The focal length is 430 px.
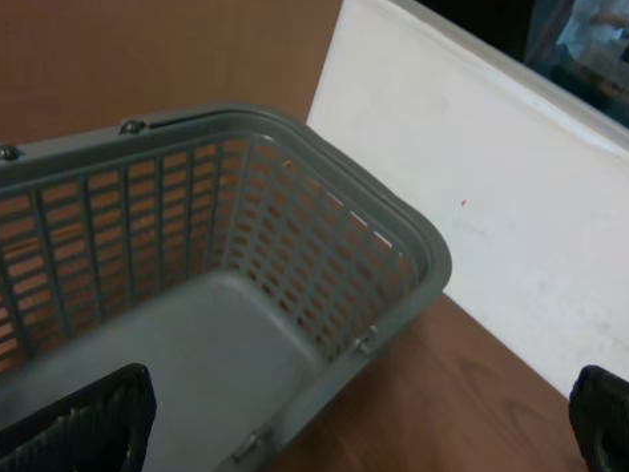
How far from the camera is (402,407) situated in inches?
23.08

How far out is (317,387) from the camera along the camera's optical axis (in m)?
0.272

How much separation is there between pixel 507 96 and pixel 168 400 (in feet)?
1.900

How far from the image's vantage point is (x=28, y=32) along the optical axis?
43.5 cm

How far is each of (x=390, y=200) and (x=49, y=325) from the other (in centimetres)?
37.3

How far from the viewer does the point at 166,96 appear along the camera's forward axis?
0.589m

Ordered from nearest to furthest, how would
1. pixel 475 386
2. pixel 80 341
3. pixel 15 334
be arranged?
pixel 15 334 < pixel 80 341 < pixel 475 386

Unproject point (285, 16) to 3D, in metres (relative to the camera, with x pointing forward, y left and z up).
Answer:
(0.649, 0.042, 0.327)

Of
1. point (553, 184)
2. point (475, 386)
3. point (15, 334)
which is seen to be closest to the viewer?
point (15, 334)

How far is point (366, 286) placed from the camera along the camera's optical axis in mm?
476

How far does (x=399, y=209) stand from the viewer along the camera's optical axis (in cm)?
43.5

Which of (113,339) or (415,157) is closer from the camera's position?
(113,339)

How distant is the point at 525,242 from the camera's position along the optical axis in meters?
0.632

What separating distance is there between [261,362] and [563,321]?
1.509 ft

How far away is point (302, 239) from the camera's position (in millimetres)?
534

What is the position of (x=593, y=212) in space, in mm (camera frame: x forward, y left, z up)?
(550, -381, 33)

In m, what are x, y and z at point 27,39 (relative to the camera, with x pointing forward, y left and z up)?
(0.437, 0.271, 0.187)

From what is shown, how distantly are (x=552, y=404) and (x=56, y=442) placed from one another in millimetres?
757

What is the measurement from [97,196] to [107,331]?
18.8 cm

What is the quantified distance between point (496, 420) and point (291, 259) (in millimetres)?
384

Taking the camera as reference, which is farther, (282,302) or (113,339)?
(282,302)

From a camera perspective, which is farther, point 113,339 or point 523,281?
point 523,281

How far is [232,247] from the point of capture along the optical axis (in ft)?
1.994
